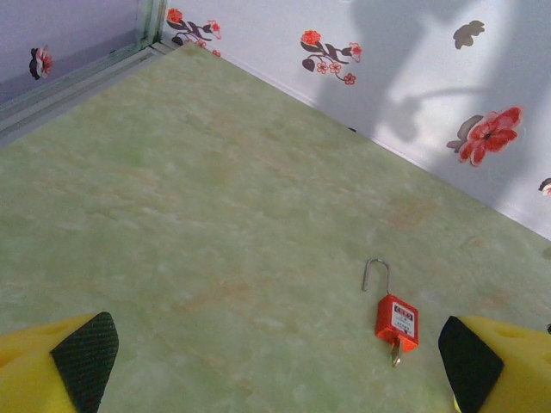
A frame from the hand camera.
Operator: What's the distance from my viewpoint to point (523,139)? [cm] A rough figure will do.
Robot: 57 cm from the camera.
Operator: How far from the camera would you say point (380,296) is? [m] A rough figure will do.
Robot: Approximately 0.39 m.
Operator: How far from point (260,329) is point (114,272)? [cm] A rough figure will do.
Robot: Roughly 14 cm in a straight line.
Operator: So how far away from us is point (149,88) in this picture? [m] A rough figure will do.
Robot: The depth is 0.47 m.
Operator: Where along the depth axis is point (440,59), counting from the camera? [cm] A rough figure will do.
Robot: 53 cm, roughly.
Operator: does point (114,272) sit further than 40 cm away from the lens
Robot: Nope
